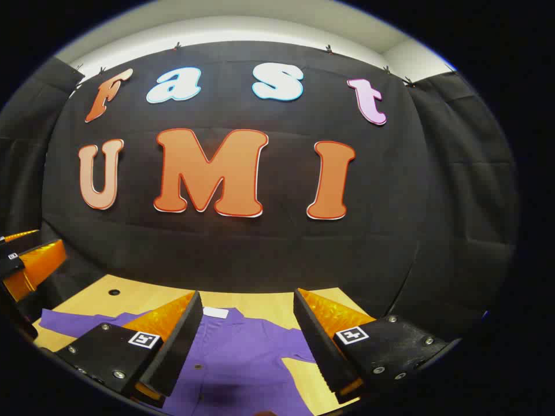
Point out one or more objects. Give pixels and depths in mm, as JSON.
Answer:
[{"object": "booth wall", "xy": [241, 248], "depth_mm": 611}, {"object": "worktop", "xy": [125, 297], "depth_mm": 445}, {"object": "purple garment", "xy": [241, 352], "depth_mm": 332}]

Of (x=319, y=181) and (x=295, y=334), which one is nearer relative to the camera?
(x=295, y=334)

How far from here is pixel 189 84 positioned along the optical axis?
43.7 centimetres

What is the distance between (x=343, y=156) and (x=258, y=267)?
533 millimetres

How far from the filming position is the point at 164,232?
0.54 metres

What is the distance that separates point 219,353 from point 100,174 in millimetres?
760

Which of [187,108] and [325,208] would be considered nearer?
[187,108]

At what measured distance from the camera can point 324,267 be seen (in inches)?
28.18

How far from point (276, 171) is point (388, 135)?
1.738ft

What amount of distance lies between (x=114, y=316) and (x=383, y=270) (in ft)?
3.73

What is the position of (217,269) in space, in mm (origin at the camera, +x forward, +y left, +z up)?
(622, 212, -258)

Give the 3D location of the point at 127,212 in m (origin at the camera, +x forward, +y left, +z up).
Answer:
(0.486, 0.508, -0.013)

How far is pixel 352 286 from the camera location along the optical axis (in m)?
0.79

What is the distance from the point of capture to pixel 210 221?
1.827 ft

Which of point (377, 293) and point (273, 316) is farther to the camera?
point (377, 293)

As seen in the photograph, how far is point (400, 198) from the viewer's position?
688 millimetres

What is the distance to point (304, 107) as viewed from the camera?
529mm

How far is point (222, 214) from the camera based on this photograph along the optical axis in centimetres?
55.5
